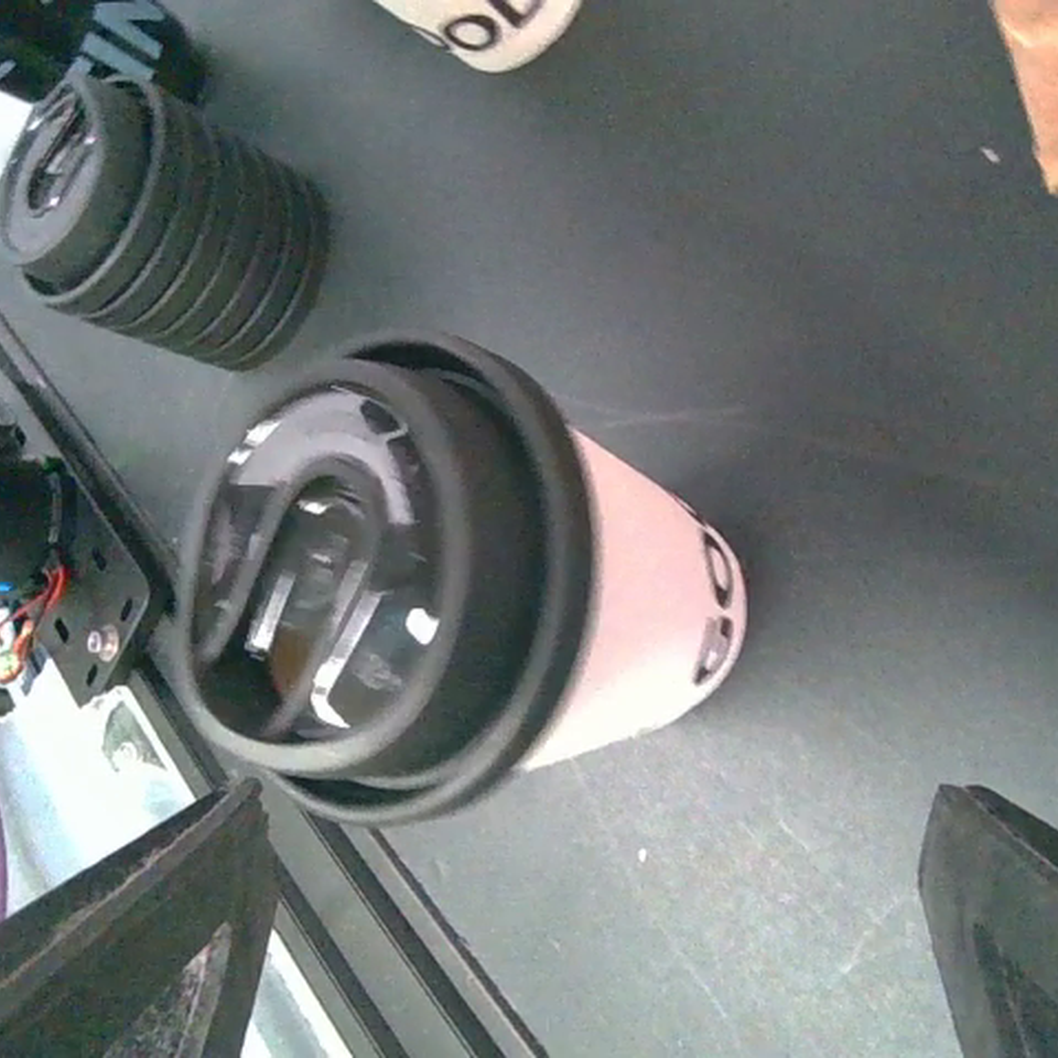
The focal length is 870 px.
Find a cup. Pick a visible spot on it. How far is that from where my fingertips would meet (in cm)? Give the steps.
Where the fingertips would meet: at (598, 832), depth ≈ 9.6 cm
Cup: at (441, 600), depth ≈ 12.8 cm
Ahead = object depth − fingertip depth = 12.8 − 9.6 = 3.2 cm
Right of the fingertips ≈ -2.2 cm
Down from the fingertips ≈ -2.3 cm
Total distance = √(ahead² + right² + down²) = √(3.2² + (-2.2)² + (-2.3)²) = 4.5 cm
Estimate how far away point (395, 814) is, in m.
0.143
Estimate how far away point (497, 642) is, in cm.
13.2
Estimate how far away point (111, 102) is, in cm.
28.9
